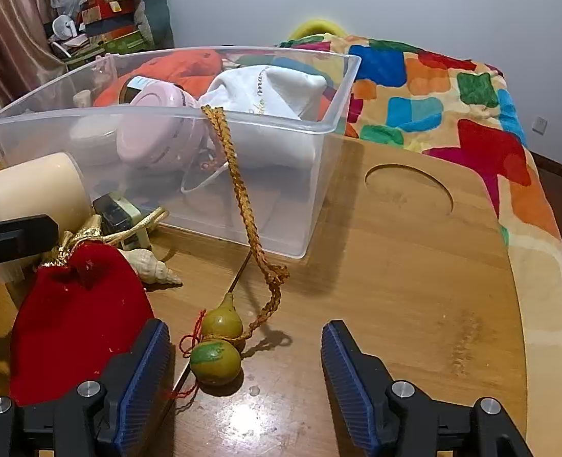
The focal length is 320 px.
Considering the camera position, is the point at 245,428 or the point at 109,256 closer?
the point at 245,428

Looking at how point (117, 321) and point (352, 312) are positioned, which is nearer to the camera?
point (117, 321)

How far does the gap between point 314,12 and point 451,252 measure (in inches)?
64.27

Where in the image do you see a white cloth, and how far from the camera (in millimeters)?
(274, 88), 206 millimeters

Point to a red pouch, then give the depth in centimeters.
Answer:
(80, 319), 11.1 centimeters

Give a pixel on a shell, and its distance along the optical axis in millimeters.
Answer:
(154, 270), 139 millimeters

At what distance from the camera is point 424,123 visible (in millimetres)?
552

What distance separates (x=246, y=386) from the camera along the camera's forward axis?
11.3 centimetres

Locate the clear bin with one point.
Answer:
(166, 114)

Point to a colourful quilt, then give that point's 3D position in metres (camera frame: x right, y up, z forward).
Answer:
[453, 114], at (0.344, 0.226, 0.528)

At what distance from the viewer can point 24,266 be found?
0.127m

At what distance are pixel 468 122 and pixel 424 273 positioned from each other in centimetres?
50.5

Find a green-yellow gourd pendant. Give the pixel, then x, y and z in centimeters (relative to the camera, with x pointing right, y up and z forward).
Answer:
(215, 354), at (-2.3, -4.6, 10.6)

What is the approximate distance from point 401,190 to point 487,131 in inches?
17.33

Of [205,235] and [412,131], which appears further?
[412,131]

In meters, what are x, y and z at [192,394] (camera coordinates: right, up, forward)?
(-0.033, -0.065, 0.108)

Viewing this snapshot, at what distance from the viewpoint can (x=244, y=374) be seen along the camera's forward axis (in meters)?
0.117

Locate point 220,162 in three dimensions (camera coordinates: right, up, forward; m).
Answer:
(-0.025, 0.028, 0.131)

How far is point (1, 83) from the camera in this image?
114.9 cm

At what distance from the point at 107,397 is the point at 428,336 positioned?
0.133m

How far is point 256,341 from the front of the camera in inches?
5.07

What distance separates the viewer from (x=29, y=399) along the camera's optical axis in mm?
84

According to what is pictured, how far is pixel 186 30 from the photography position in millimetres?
1571
